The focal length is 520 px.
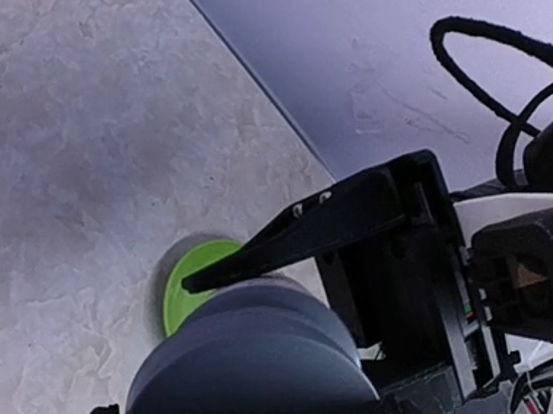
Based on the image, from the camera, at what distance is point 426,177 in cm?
19.4

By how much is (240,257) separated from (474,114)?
1.707 feet

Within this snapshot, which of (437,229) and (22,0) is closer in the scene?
(437,229)

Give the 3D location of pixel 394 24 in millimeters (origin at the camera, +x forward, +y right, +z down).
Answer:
(594, 147, -222)

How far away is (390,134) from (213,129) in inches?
10.01

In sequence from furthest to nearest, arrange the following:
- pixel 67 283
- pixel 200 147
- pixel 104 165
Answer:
pixel 200 147 → pixel 104 165 → pixel 67 283

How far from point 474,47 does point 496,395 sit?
1.644 ft

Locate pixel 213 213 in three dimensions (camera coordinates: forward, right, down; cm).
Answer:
(48.8, -6.0, 0.6)

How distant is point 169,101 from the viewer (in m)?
0.512

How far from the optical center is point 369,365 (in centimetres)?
19.2

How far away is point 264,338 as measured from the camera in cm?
8.8

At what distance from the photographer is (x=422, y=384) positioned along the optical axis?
17.0 cm

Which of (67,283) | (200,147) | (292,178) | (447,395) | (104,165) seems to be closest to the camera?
(447,395)

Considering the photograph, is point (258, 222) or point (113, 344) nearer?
point (113, 344)

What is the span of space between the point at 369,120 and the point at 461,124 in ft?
0.406

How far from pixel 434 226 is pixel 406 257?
0.62 inches

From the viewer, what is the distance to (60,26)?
451 millimetres

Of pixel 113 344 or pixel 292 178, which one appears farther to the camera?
pixel 292 178

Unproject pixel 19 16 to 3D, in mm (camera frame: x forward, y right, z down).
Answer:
(422, -242, -178)

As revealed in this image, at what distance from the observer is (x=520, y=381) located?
2.415 feet

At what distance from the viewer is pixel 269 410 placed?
87 millimetres

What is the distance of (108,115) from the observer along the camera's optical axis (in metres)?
0.450
